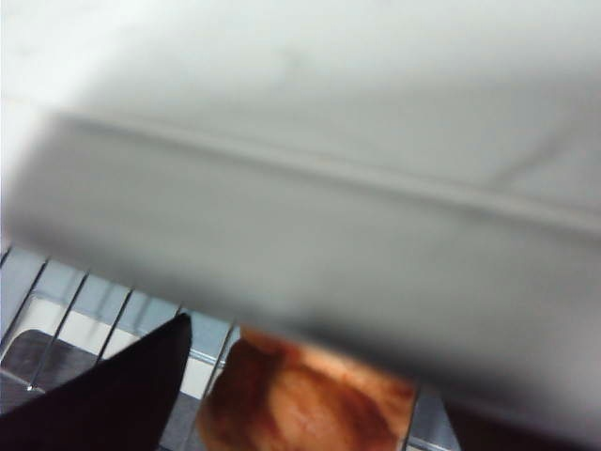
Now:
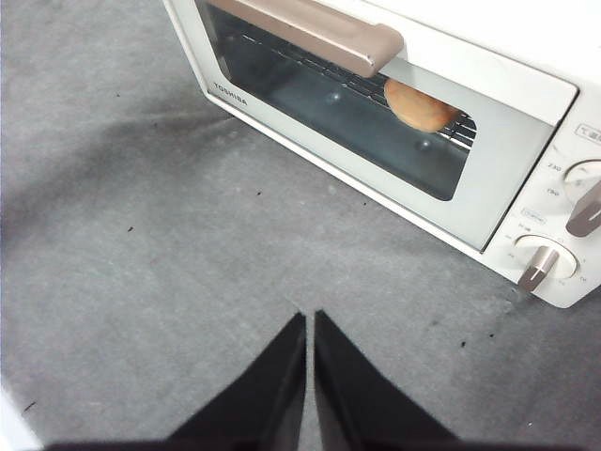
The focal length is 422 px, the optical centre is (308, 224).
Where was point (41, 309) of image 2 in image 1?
out of view
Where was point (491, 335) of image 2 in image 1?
out of view
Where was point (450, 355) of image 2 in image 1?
out of view
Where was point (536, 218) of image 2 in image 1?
out of view
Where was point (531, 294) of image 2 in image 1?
out of view
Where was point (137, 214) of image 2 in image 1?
out of view
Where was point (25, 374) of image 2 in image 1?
out of view
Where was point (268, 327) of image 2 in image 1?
out of view
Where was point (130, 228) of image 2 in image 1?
out of view
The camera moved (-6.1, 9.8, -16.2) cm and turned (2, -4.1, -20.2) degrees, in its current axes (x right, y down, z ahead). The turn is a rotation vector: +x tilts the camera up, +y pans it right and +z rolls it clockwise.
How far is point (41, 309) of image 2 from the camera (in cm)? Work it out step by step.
Same point in image 1: out of view, so can't triangulate
Depth by eye ≈ 36.3 cm
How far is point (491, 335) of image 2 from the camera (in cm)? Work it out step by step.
Same point in image 1: out of view, so can't triangulate
Depth by eye ≈ 31.8 cm
